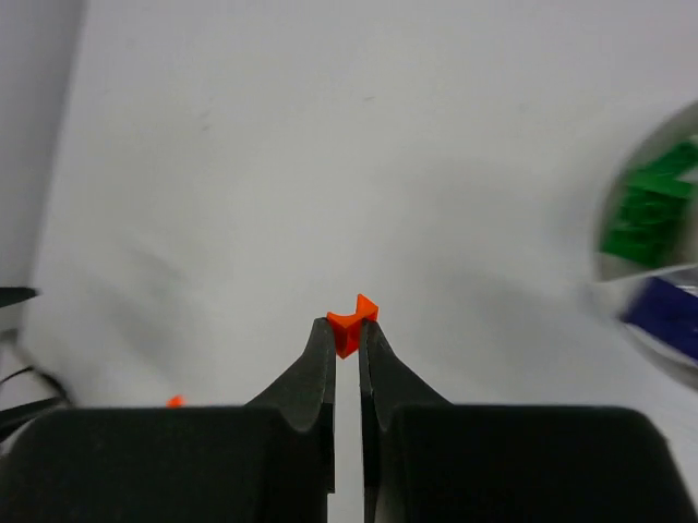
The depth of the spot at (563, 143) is 30.4 cm.
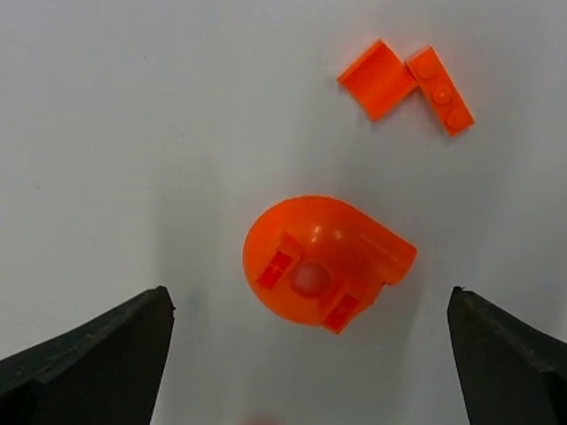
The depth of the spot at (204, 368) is 19.5 cm.
